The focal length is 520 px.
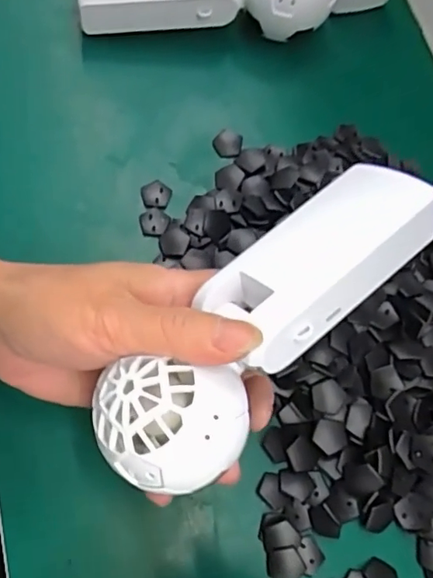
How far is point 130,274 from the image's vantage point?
8.47 inches

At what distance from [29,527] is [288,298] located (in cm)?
17.8

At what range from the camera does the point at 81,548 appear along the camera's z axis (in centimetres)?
25.6

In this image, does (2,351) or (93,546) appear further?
(93,546)

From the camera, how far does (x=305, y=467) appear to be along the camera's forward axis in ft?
0.949

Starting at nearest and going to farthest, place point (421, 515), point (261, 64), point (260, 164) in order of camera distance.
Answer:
point (421, 515) < point (260, 164) < point (261, 64)

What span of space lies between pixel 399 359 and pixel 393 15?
0.267 m

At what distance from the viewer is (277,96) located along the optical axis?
383mm

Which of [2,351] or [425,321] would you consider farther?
[425,321]

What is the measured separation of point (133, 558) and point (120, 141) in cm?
25.3

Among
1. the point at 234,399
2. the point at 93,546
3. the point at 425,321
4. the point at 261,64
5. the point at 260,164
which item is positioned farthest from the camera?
the point at 261,64

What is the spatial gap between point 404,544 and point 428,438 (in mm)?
58

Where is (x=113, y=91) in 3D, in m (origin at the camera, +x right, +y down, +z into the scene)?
(-0.074, -0.137, 0.363)

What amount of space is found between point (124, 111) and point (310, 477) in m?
0.259

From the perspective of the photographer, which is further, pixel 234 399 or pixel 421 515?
pixel 421 515

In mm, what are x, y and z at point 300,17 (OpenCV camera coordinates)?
(51, -177, 367)

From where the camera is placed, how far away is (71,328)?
192 mm

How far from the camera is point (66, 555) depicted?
253 millimetres

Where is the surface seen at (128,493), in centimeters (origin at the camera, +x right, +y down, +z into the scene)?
(-4.9, 11.2, 27.3)

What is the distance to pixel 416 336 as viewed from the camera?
315 millimetres

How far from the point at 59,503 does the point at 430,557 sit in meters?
0.196

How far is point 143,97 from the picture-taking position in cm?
35.9

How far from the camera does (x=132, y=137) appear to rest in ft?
1.139
